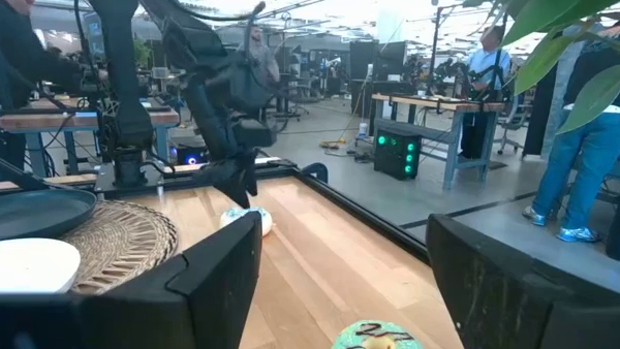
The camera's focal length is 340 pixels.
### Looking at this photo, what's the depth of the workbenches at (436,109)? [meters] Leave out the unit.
3.488

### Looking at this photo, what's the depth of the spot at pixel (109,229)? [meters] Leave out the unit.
0.532

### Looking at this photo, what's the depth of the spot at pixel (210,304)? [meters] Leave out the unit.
0.065

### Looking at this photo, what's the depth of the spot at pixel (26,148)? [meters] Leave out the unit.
1.770

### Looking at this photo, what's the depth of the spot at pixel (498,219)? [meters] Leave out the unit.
2.888

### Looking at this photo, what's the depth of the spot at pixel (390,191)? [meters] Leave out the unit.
3.438

